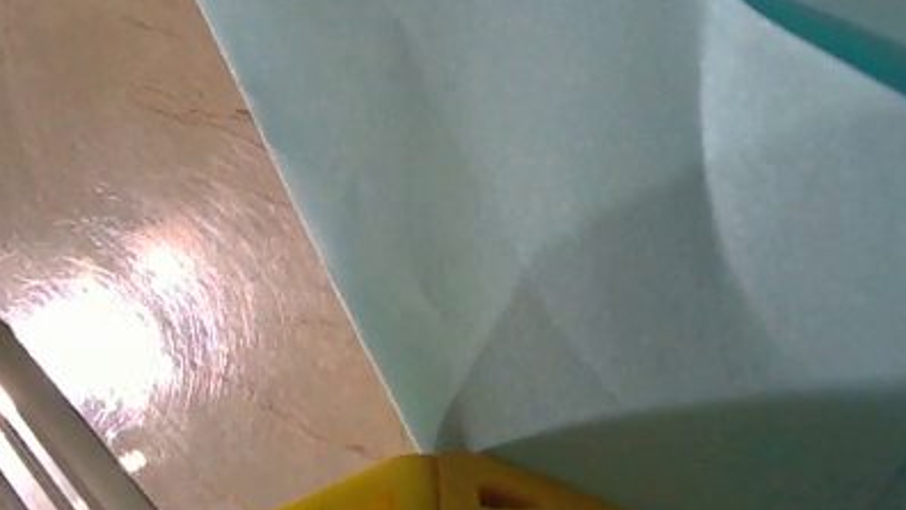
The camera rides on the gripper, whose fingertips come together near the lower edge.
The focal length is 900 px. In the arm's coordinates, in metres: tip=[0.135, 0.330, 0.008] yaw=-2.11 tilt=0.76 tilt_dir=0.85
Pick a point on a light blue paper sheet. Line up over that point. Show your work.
Light blue paper sheet: at (653, 255)
Spot straight below the gripper: (448, 501)
Gap right in the picture ~ 0.023 m
Gap up in the picture ~ 0.036 m
Picture right, in the arm's axes = (cos(yaw), sin(yaw)) = (cos(-2.11), sin(-2.11)) = (-0.513, -0.858)
Picture up, in the arm's axes = (-sin(yaw), cos(yaw)) = (0.858, -0.513)
Move = gap right * picture right + gap up * picture up = 0.023 * (-0.513, -0.858) + 0.036 * (0.858, -0.513) = (0.019, -0.038) m
Target = tip + move = (0.135, 0.330) + (0.019, -0.038) = (0.154, 0.292) m
Length of the move = sqrt(0.019**2 + (-0.038)**2) = 0.042 m
Lined up already (within 0.02 m)? 0.042 >= 0.02, so no
